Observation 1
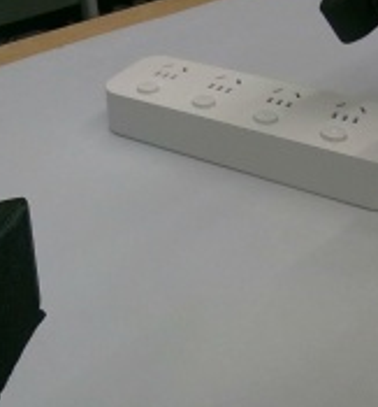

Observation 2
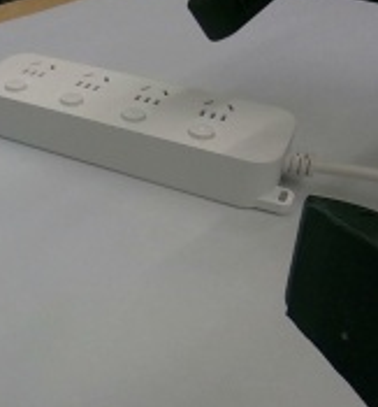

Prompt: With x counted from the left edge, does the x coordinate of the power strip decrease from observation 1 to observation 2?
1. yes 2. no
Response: 1

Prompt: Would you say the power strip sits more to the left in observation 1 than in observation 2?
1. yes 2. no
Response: 2

